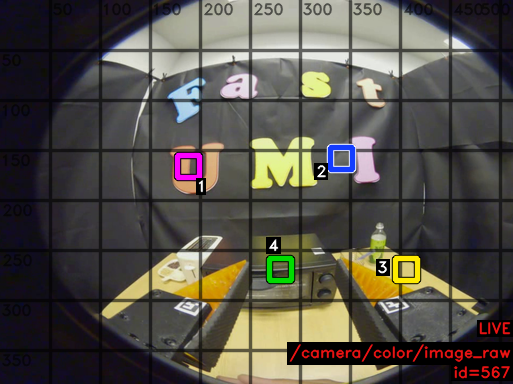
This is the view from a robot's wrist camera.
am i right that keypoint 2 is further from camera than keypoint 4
yes
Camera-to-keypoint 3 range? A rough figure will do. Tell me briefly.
Around 393 millimetres.
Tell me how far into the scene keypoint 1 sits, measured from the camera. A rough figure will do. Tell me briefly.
Close to 901 millimetres.
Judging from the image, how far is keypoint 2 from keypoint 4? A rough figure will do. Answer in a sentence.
It comes to 748 millimetres.
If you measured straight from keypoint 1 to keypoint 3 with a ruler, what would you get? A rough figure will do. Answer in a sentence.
It's about 1182 millimetres.
